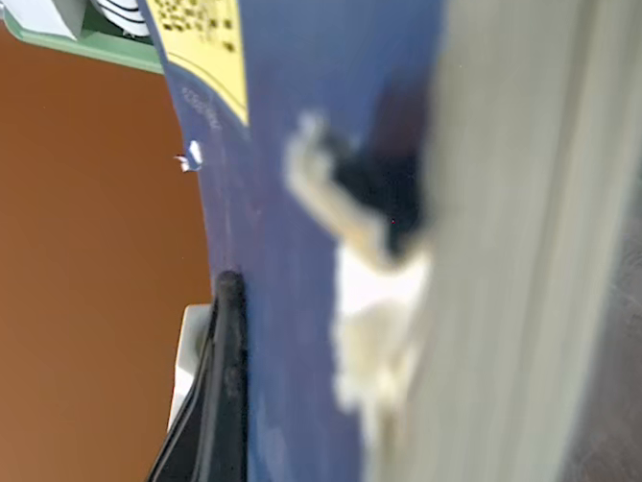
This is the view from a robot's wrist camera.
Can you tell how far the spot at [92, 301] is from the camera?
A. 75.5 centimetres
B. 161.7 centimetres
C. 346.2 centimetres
A
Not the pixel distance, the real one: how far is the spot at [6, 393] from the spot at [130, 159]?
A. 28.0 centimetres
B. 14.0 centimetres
A
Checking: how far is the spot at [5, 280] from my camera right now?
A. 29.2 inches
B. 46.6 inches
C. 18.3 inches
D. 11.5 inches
A
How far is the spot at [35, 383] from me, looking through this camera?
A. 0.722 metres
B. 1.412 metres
A
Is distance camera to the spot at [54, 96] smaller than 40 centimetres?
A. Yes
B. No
B
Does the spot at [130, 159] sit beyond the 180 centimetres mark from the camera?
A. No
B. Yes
A
